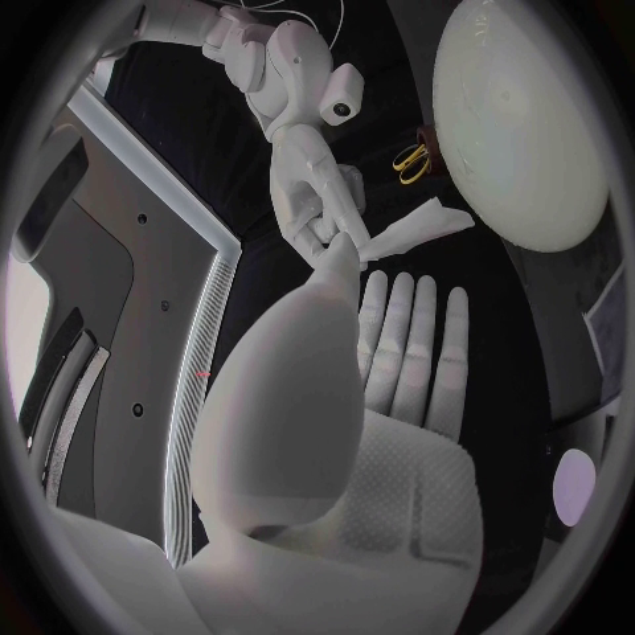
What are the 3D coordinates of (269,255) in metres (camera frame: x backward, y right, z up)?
(-1.148, -0.338, 0.336)

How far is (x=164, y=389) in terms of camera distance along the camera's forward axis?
100.4 cm

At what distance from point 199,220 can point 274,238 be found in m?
0.712

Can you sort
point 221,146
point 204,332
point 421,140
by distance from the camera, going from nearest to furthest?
point 421,140, point 221,146, point 204,332

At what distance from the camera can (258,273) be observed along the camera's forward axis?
1168 mm

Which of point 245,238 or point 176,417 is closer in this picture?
point 176,417

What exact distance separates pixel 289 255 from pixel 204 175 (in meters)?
0.890

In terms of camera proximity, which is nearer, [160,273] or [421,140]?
[421,140]

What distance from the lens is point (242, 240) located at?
1.482 metres

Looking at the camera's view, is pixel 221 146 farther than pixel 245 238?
No

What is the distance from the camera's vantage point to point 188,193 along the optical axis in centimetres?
110.3

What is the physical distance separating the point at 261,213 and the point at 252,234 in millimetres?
237

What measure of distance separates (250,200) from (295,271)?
0.657 meters

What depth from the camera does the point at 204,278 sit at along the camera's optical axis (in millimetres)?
1274

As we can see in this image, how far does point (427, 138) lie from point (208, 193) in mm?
1534

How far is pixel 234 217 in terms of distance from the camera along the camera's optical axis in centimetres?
130.9

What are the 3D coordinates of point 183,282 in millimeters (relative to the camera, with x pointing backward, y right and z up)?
(-1144, -1057, 223)

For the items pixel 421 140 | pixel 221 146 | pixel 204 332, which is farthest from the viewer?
pixel 204 332

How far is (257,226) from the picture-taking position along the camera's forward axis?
134.1 centimetres

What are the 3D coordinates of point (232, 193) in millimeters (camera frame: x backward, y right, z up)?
(-1121, -650, 744)

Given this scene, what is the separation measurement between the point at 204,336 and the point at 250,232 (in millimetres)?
795

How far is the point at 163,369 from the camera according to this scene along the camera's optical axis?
1.011 meters

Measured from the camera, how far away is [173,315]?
1.090 m
